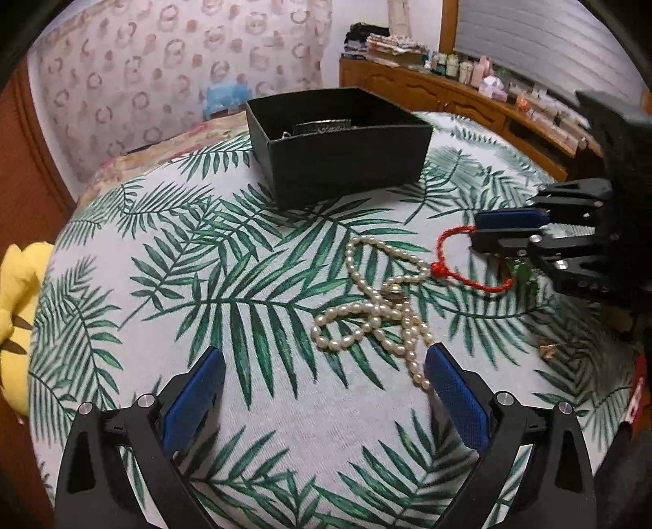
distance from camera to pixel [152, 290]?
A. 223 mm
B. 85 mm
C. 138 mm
C. 138 mm
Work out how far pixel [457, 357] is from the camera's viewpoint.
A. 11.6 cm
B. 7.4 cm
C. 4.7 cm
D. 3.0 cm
A. 11.6 cm
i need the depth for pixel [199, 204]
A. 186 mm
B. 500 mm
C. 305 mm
A. 186 mm
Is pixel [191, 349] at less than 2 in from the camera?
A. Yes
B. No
B. No
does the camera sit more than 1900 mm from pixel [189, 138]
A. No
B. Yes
A. No
